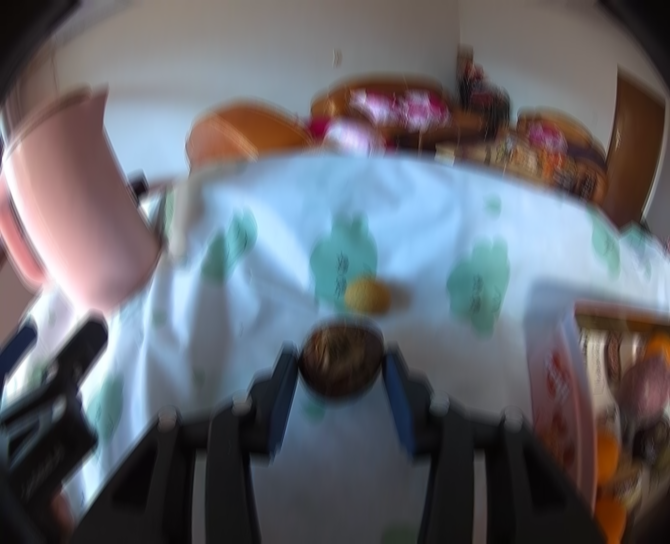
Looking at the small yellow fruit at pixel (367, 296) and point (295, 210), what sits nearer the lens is the small yellow fruit at pixel (367, 296).
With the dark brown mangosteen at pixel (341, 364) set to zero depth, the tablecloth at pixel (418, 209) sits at fifty-three millimetres.
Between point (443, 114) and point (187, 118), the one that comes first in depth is point (187, 118).
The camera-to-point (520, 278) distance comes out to one hundred forty millimetres.
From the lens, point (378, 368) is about one hundred ten millimetres away.
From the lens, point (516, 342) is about one hundred thirty-two millimetres away.
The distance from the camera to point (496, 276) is one hundred forty-six millimetres.
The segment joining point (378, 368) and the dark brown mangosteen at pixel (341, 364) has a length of eighteen millimetres.
